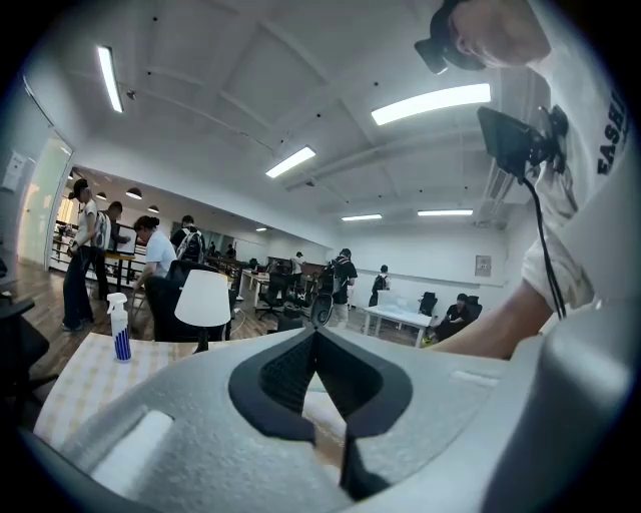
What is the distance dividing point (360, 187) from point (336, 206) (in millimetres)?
1364

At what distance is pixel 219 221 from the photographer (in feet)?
17.16

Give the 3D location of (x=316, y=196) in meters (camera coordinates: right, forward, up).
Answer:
(-0.007, 4.627, 1.825)

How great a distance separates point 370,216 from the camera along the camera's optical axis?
400.6cm

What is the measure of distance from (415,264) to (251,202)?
4.91 m

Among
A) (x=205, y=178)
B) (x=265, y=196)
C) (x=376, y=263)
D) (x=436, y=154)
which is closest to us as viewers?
(x=436, y=154)

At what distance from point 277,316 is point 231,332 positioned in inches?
47.90

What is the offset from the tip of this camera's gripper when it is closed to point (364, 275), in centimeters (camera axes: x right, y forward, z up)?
(159.3, 491.6, -65.5)

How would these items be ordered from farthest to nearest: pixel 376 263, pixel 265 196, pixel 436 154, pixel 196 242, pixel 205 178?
pixel 376 263, pixel 265 196, pixel 205 178, pixel 436 154, pixel 196 242

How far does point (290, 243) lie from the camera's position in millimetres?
5599

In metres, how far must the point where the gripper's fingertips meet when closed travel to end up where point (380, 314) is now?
2.13

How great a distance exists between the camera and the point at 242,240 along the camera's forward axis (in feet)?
16.94

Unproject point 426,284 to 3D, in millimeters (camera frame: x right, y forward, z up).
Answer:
(3162, 3813, -864)

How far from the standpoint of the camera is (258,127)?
2366mm

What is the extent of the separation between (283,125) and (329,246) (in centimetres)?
421.0

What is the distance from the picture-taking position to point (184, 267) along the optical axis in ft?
2.22

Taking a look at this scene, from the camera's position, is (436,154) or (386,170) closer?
(436,154)

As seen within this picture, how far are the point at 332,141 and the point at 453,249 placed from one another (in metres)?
4.21

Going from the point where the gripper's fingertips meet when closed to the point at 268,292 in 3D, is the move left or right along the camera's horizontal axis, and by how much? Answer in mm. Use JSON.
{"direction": "left", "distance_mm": 943}

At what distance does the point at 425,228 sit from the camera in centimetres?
407.9

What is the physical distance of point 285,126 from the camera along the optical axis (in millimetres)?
2324

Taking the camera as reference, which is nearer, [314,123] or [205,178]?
[314,123]

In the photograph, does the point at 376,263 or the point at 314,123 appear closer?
the point at 314,123

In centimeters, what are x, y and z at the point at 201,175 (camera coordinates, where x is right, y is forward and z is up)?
(-252.1, 262.7, 172.0)

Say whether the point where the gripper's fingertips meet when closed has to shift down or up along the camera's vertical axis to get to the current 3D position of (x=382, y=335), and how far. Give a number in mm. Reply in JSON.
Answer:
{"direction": "down", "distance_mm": 1754}

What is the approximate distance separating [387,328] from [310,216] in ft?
13.38

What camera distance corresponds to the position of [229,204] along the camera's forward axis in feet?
10.40
